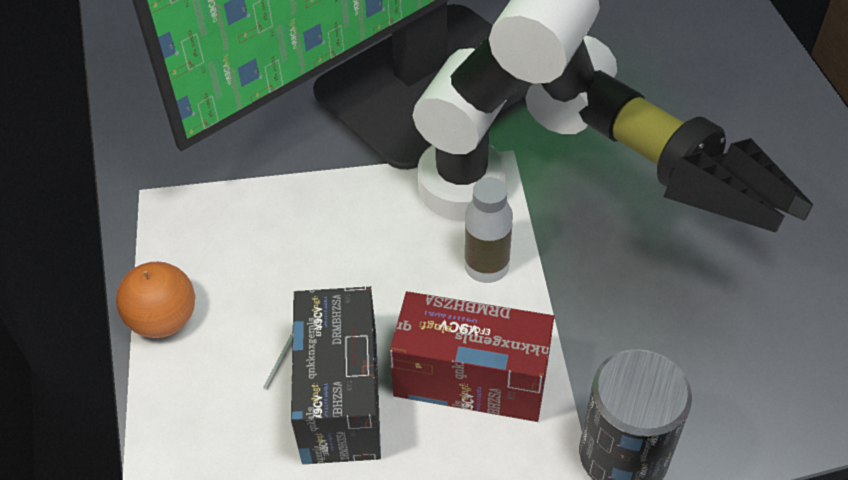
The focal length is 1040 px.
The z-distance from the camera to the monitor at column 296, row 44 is 95.5 centimetres.
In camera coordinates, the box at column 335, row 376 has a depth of 82.8 centimetres.
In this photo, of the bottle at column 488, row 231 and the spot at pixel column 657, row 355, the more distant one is the bottle at column 488, row 231.
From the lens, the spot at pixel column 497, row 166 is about 101.9 centimetres away.
